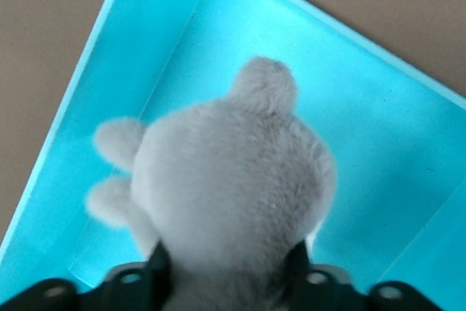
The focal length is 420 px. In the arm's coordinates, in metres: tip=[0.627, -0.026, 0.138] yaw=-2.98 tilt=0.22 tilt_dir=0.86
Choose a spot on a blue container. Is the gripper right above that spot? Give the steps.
Blue container: pixel (454, 206)
Spot straight below the gripper: (278, 146)
Error right in the picture ≈ 0.121 m
Error up in the picture ≈ -0.035 m
Picture right, in the arm's axes = (cos(yaw), sin(yaw)) = (cos(-2.98), sin(-2.98)) = (-0.987, -0.161)
Picture up, in the arm's axes = (-sin(yaw), cos(yaw)) = (0.161, -0.987)
Move = error right * picture right + error up * picture up = 0.121 * (-0.987, -0.161) + (-0.035) * (0.161, -0.987) = (-0.125, 0.015) m
New position = tip + move = (0.627, -0.026) + (-0.125, 0.015) = (0.502, -0.011) m
Distance to move = sqrt((-0.125)^2 + 0.015^2) = 0.126 m
Lined up (within 0.02 m)? 0.126 >= 0.02, so no
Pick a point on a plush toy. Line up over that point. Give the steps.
Plush toy: pixel (231, 182)
Spot straight below the gripper: (278, 146)
Error right in the picture ≈ 0.005 m (measured in the arm's xy plane; from this camera angle, the point appears left of the landing spot)
Error up in the picture ≈ 0.044 m (measured in the arm's xy plane; from this camera angle, the point appears below the landing spot)
Picture right, in the arm's axes = (cos(yaw), sin(yaw)) = (cos(-2.98), sin(-2.98)) = (-0.987, -0.161)
Picture up, in the arm's axes = (-sin(yaw), cos(yaw)) = (0.161, -0.987)
Move = error right * picture right + error up * picture up = 0.005 * (-0.987, -0.161) + 0.044 * (0.161, -0.987) = (0.002, -0.044) m
New position = tip + move = (0.627, -0.026) + (0.002, -0.044) = (0.629, -0.070) m
Distance to move = sqrt(0.002^2 + (-0.044)^2) = 0.044 m
Already lined up (within 0.02 m)? 0.044 >= 0.02, so no
